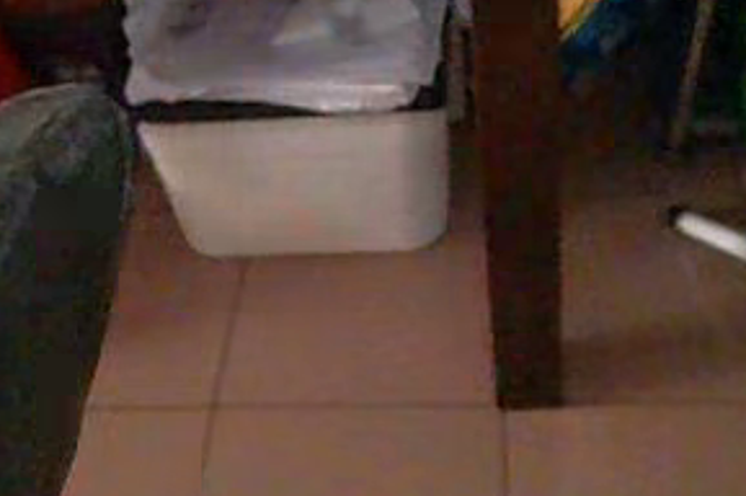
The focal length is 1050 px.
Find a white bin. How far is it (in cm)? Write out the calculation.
Position in the image: (347, 182)
Edge pixels: (169, 192), (447, 177)
Apparent size = sqrt((447 - 169)^2 + (192 - 177)^2) = 278 px
Actual size: about 28.8 cm
Depth = focal length * actual size / apparent size = 1050 * 28.8 / 278 = 108.8 cm
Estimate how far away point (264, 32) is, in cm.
102.7
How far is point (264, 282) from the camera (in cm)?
111.2
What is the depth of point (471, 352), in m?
1.00
